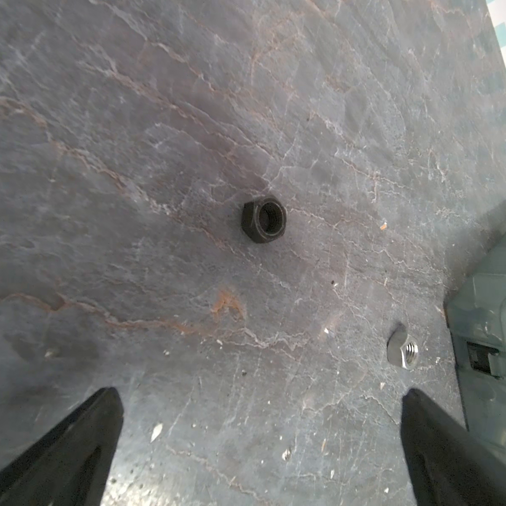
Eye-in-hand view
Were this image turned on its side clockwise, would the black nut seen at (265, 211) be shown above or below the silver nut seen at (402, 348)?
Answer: Above
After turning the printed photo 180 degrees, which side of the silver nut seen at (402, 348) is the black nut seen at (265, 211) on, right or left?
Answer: Right
